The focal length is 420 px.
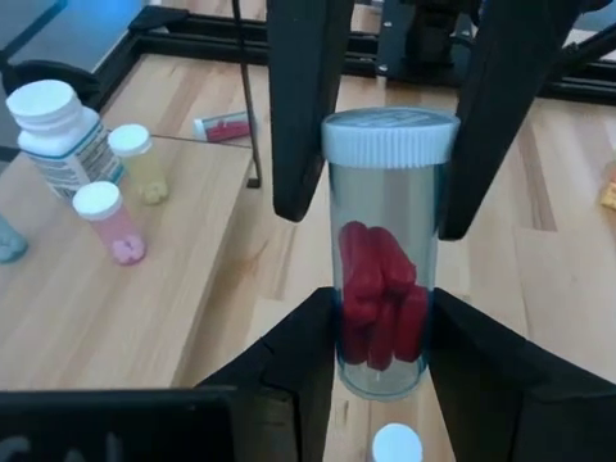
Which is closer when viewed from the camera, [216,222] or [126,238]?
[126,238]

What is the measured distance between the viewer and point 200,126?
1.417 feet

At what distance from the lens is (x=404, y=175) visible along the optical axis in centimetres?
7.2

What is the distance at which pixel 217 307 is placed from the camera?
336mm

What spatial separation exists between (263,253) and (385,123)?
30.1 cm

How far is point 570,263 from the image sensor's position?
35.5 cm

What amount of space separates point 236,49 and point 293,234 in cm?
28.9

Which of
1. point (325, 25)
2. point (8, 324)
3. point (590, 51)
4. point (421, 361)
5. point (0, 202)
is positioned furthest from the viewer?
point (590, 51)

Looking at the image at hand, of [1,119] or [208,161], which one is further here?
[1,119]

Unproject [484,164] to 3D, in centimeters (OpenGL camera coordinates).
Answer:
(3.3, 1.2, -7.6)

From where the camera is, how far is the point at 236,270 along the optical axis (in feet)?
1.169

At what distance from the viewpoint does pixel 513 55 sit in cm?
6.9

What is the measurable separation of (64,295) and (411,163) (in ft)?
0.959

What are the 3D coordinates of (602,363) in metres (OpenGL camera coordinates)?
(0.227, -0.103, -0.300)

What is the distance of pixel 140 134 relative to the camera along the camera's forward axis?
0.299m

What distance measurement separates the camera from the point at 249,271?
1.165 feet

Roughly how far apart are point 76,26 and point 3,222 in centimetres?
236.8

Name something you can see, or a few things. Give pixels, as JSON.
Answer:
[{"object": "clear medicine bottle", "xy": [381, 282]}]
